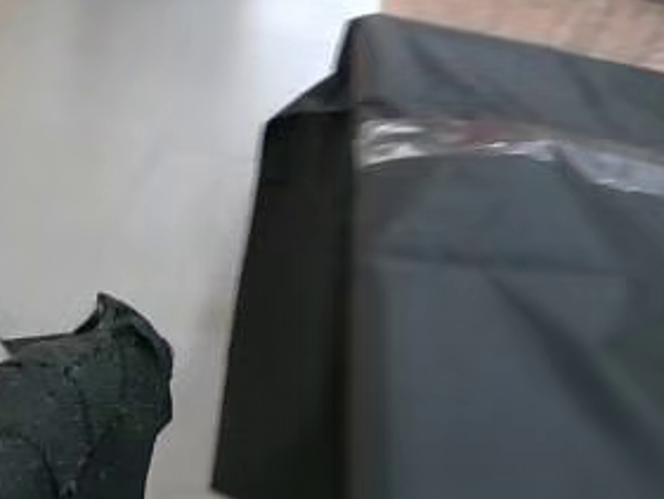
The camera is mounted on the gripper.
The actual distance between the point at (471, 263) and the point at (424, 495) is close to 12.4 centimeters.
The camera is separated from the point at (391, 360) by 28.8 centimeters.
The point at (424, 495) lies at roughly 23.9 centimeters from the camera.
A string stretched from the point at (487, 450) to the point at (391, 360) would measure 4.5 centimeters.
